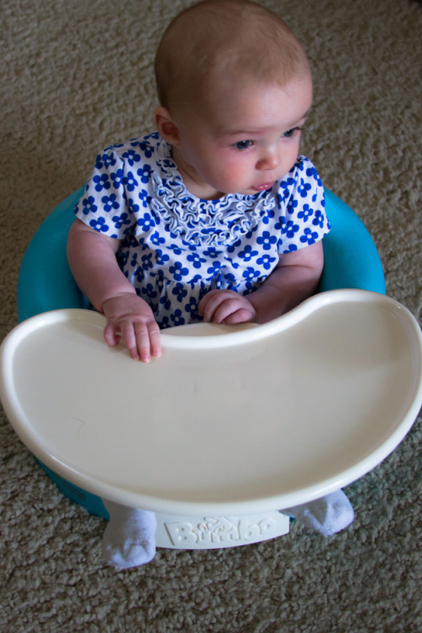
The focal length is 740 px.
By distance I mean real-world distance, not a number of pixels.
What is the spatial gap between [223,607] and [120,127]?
30.1 inches

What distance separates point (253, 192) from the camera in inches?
29.0

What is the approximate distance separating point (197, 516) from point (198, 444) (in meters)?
0.06

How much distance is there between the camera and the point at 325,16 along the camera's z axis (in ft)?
4.58

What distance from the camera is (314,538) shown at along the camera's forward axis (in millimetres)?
847

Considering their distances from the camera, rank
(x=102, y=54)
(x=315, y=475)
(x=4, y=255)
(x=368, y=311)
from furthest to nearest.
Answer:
(x=102, y=54) → (x=4, y=255) → (x=368, y=311) → (x=315, y=475)

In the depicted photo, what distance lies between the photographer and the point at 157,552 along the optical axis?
2.73 feet

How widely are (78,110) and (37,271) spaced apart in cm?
49

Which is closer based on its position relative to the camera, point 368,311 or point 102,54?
point 368,311

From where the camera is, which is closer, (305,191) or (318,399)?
(318,399)

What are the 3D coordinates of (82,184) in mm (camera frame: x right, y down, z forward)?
(-202, -207, 1157)

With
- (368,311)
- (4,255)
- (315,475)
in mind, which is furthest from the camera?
(4,255)

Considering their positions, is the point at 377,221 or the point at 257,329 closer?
the point at 257,329

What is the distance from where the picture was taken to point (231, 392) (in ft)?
2.21

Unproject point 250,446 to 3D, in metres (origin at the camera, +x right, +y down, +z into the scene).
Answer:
(0.03, 0.11, 0.64)

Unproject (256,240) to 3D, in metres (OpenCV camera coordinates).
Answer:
(0.05, -0.08, 0.82)

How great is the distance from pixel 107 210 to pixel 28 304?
0.45 ft

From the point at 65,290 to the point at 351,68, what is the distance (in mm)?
757

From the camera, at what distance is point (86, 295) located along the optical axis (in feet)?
2.69

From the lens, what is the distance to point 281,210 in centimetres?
81

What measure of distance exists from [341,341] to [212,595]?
0.32 m

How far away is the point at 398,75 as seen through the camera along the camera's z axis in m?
1.32

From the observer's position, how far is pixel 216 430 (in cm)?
65
